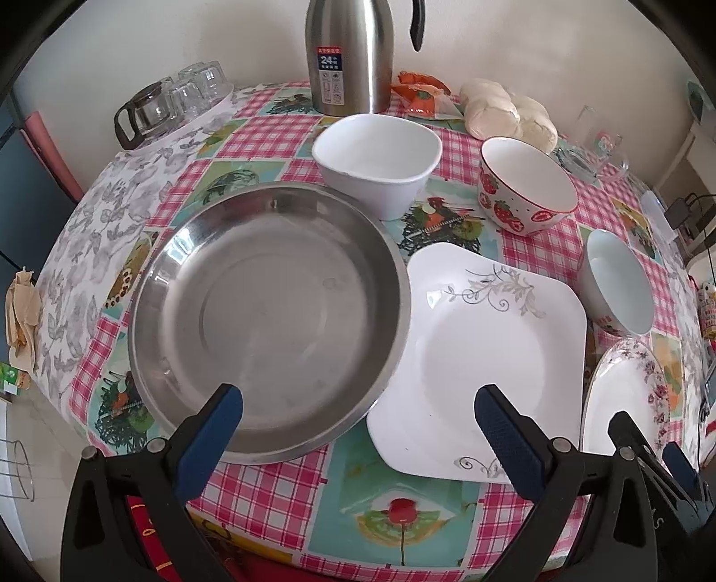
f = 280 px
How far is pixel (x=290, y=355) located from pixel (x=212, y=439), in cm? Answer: 12.4
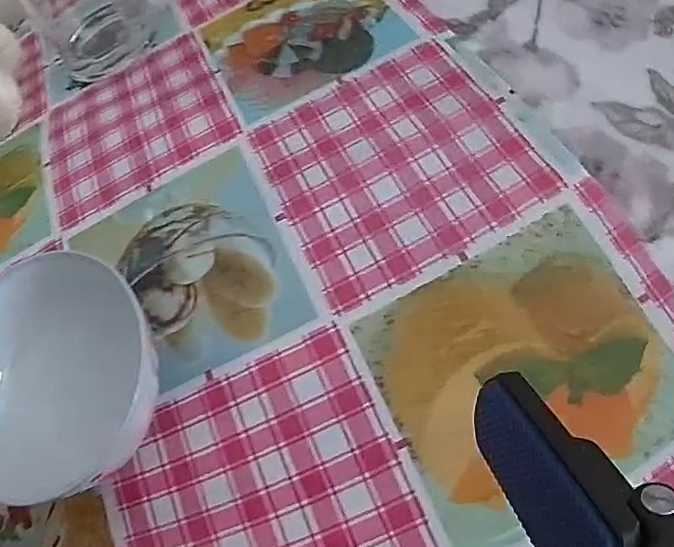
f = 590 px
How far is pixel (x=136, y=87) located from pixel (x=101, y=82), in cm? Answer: 3.8
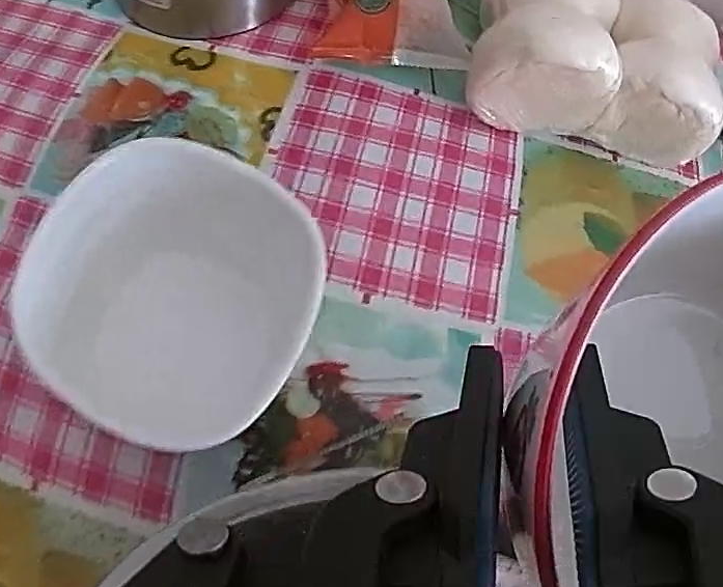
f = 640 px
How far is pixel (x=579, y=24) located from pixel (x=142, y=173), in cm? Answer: 21.6
